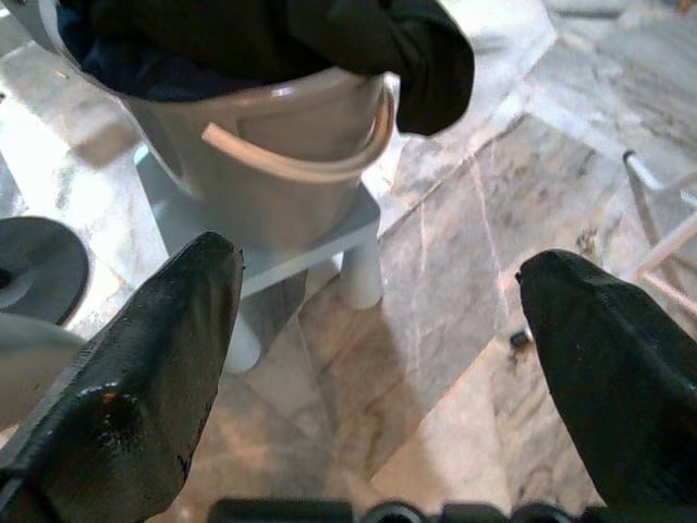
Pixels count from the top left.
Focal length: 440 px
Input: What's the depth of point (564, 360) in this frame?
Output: approximately 8.4 cm
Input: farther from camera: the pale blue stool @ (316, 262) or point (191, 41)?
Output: the pale blue stool @ (316, 262)
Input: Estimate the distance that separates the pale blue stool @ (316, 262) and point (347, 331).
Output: approximately 23.0 cm
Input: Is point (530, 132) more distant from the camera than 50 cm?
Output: yes
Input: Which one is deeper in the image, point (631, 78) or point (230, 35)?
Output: point (631, 78)
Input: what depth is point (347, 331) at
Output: approximately 78.7 cm
